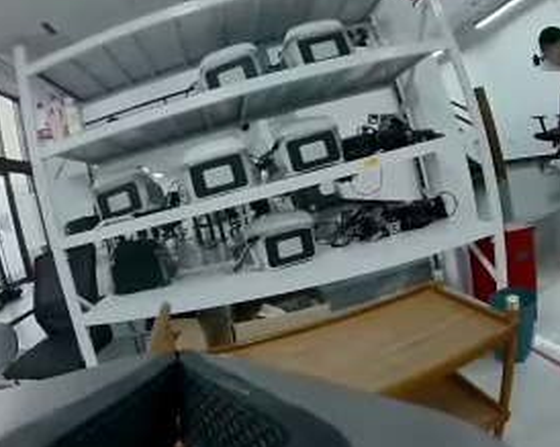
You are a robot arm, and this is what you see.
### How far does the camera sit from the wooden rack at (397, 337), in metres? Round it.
Approximately 0.63 m.

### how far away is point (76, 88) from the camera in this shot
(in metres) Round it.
Approximately 1.35 m.

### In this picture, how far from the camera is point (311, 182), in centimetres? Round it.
Approximately 122 cm.

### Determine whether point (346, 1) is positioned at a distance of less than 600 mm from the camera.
No.

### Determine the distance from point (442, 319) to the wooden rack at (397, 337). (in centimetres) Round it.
Approximately 11 cm.

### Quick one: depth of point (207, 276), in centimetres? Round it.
Approximately 151 cm.

